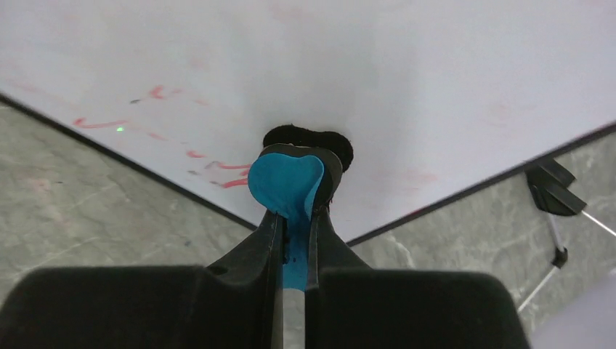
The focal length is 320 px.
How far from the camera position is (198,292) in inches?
1.31

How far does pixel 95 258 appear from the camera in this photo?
6.33 inches

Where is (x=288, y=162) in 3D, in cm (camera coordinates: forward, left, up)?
(12.1, 1.0, 0.4)

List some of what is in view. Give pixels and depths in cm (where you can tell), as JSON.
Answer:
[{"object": "blue-and-black eraser", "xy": [289, 177], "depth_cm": 12.1}, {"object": "whiteboard", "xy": [378, 65]}]

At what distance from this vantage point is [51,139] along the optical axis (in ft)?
0.457

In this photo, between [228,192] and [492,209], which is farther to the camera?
[492,209]

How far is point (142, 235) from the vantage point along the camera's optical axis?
0.167 meters

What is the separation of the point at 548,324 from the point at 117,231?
1.659 ft

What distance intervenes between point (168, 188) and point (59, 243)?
56mm

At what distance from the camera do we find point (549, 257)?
14.03 inches

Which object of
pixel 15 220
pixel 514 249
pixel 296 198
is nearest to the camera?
pixel 296 198

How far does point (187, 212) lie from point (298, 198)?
0.274 feet

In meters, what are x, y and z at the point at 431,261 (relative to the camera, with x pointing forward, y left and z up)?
(0.272, -0.102, -0.077)

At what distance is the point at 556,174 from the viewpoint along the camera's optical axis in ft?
0.876

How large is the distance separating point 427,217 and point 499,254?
12.0 centimetres

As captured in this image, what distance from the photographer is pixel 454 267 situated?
0.289 metres

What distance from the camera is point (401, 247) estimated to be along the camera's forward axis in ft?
0.825

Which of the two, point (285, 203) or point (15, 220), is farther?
point (15, 220)
